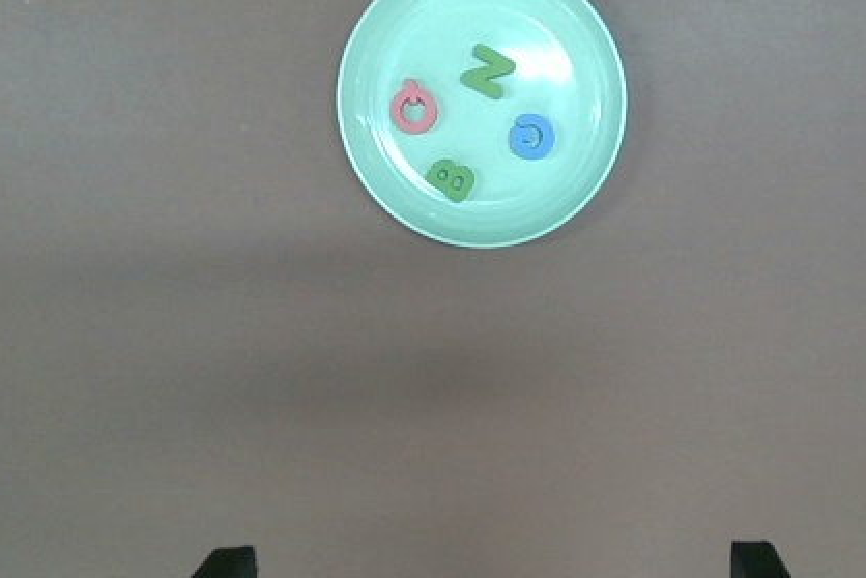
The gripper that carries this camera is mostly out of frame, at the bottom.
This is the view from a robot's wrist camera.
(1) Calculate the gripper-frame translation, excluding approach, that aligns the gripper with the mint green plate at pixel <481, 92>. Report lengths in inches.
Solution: 1.3 left, 5.3 up
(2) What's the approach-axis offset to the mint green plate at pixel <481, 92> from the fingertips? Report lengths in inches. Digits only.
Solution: 16.6
